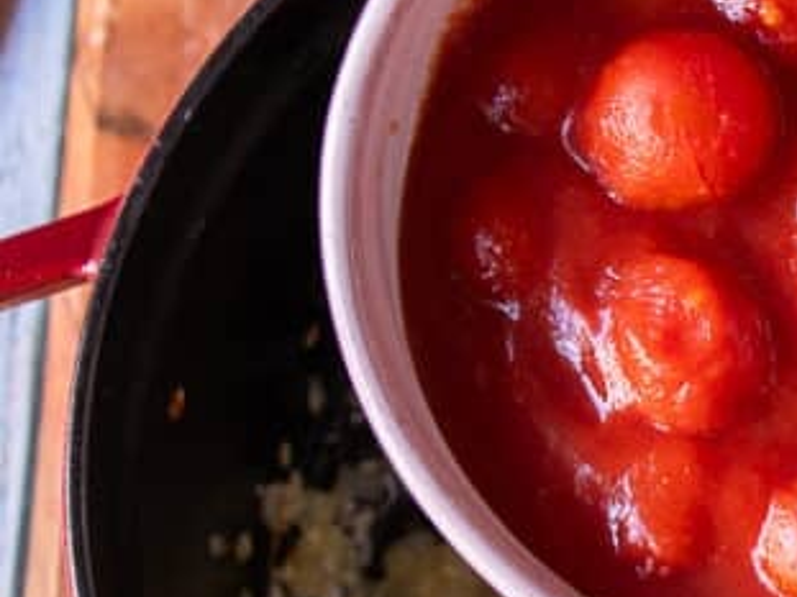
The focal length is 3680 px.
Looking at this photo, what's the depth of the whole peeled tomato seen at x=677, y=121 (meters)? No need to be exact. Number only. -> 0.55
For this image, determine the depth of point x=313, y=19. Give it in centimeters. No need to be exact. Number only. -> 64
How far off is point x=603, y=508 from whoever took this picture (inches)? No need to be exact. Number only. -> 22
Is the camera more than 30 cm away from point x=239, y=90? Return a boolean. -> True
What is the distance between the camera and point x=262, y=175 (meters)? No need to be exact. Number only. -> 0.64
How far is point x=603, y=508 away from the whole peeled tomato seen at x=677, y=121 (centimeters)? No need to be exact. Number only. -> 6
